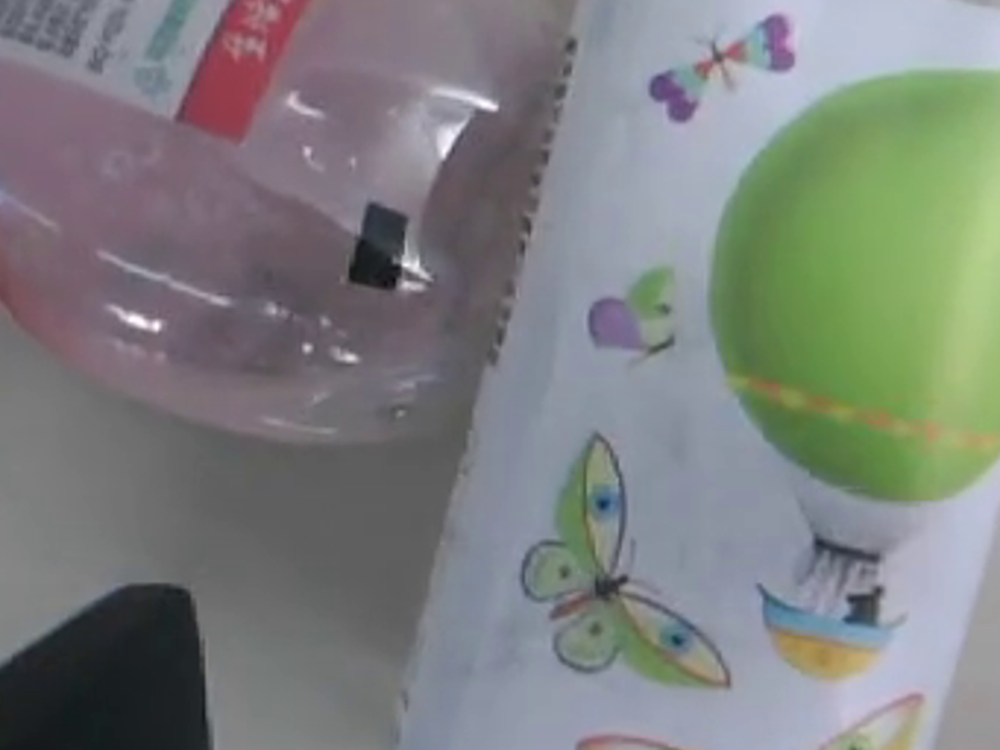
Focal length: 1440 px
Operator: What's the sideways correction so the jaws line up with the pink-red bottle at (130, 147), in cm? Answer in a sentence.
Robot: Lining my fingers up with the pink-red bottle at (130, 147) takes a sideways move of 6.2 cm to the left.
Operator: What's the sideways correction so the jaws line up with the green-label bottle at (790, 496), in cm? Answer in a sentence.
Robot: Lining my fingers up with the green-label bottle at (790, 496) takes a sideways move of 0.7 cm to the right.
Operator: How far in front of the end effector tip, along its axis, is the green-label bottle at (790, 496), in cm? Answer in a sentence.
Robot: Along the tool axis, the green-label bottle at (790, 496) sits beyond the tool tip by 3.2 cm.
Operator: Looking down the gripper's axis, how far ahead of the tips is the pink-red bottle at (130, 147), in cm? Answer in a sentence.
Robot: The forward distance from the fingertips along the tool axis to the pink-red bottle at (130, 147) is 4.9 cm.
